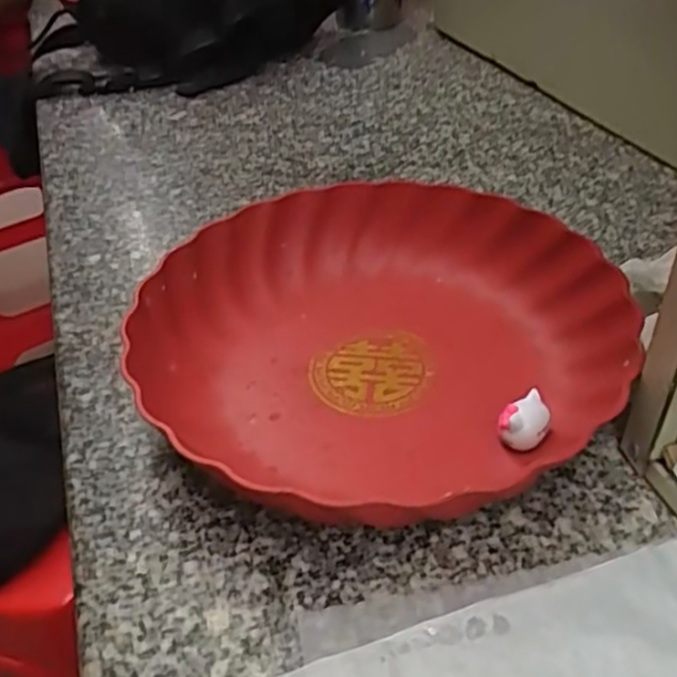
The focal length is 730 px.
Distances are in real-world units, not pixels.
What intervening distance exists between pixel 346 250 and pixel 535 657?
0.889ft

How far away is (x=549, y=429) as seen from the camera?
13.06 inches

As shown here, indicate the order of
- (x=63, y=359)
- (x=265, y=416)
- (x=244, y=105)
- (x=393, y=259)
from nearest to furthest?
1. (x=265, y=416)
2. (x=63, y=359)
3. (x=393, y=259)
4. (x=244, y=105)

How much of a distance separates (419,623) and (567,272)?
21.1 cm

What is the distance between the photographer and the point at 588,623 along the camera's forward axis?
267 mm

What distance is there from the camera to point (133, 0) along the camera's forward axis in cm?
70.5

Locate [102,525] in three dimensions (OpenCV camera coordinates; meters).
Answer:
(-0.105, 0.084, 0.323)

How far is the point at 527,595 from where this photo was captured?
0.913ft

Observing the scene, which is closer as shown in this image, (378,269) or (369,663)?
(369,663)

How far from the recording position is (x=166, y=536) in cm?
31.7

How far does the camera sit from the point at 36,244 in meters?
1.839

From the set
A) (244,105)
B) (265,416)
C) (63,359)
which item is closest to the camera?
(265,416)

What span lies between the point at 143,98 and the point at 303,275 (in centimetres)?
37.9

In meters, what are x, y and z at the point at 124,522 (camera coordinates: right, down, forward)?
(-0.096, 0.082, 0.324)

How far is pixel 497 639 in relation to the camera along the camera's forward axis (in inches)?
10.54

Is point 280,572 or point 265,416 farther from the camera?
point 265,416

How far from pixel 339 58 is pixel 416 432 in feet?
1.749

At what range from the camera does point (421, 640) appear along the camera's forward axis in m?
0.269

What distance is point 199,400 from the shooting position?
0.376 meters

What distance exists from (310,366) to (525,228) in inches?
5.86

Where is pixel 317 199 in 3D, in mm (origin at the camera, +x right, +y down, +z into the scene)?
(-13, -87, 453)

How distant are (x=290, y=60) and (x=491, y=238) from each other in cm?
43.9

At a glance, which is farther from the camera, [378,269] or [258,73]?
[258,73]
